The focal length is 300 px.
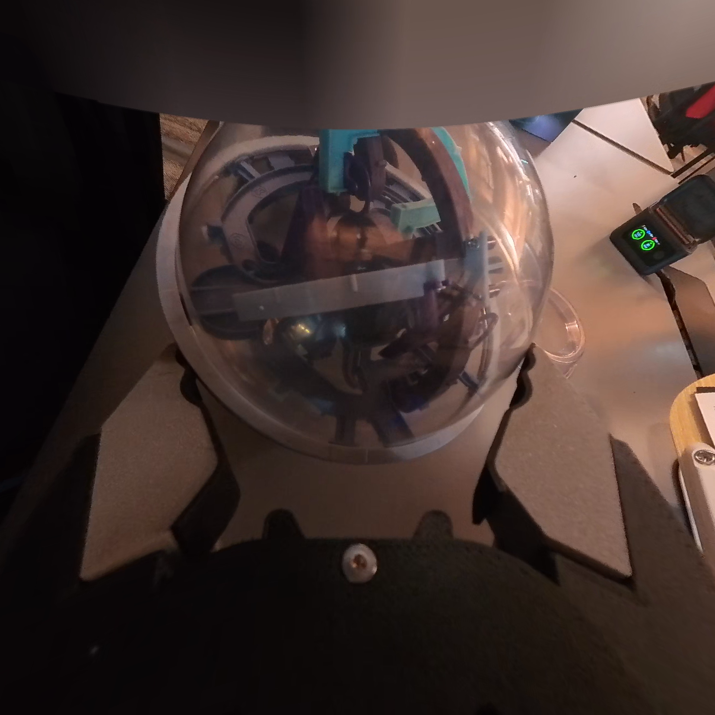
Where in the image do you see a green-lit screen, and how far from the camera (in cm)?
[650, 247], 38.4 cm

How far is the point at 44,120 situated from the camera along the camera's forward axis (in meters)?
0.15

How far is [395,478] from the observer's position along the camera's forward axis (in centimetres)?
20.0

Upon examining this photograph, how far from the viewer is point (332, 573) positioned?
0.05m

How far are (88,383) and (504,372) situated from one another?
0.21m

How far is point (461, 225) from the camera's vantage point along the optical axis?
9.0 cm

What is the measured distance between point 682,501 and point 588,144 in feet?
1.80

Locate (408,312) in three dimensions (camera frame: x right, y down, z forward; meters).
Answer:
(0.015, -0.013, 0.090)

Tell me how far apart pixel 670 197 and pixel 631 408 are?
29.7 cm

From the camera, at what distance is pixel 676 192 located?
0.38 metres

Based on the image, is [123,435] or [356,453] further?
[356,453]

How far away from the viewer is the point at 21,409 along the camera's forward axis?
0.499ft

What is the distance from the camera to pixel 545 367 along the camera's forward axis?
106 millimetres

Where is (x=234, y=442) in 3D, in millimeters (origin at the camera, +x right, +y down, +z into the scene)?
(-73, 50, 177)

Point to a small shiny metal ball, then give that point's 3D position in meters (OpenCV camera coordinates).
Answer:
(304, 329), at (-0.016, -0.009, 0.091)

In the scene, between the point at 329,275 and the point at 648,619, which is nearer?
the point at 648,619

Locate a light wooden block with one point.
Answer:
(689, 417)

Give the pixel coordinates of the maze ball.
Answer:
(363, 279)

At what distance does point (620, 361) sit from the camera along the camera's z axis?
1.066ft

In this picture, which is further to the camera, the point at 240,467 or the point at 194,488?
the point at 240,467

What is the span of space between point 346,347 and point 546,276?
7.5 cm
